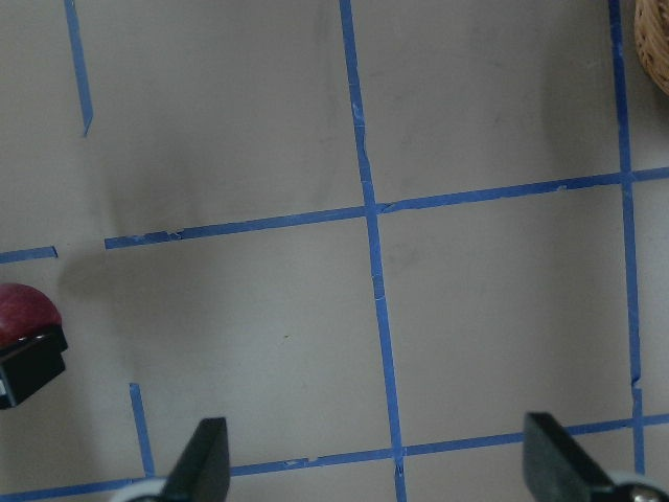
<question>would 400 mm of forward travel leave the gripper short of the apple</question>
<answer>nope</answer>
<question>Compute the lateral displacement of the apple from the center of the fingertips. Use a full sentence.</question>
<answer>Taken left-right from the claw, the apple is located 257 mm left.</answer>
